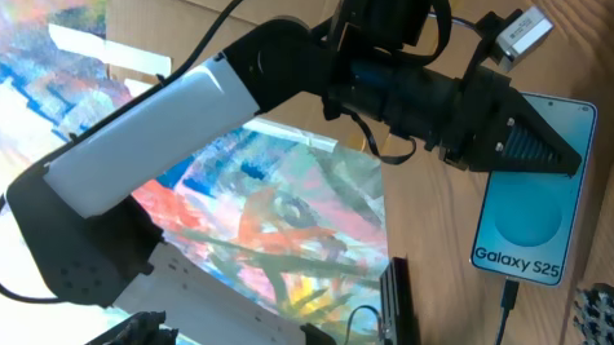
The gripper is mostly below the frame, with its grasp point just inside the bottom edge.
- How far are the pincers' tips from the phone, in cm? Reply in plain English.
- The phone lies roughly 26.3 cm from the fingertips.
